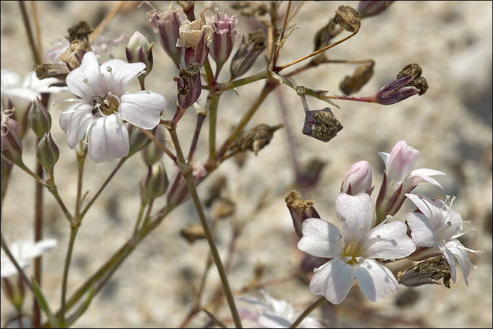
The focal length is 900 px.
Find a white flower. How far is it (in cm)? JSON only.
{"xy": [354, 251], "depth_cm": 12.2}
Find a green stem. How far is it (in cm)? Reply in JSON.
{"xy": [66, 273], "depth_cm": 13.5}
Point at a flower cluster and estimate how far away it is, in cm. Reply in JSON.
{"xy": [383, 233], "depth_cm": 11.9}
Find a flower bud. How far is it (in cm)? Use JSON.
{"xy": [167, 31], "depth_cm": 12.2}
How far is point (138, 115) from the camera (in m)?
0.113
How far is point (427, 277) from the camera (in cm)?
11.9
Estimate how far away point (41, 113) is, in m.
0.125
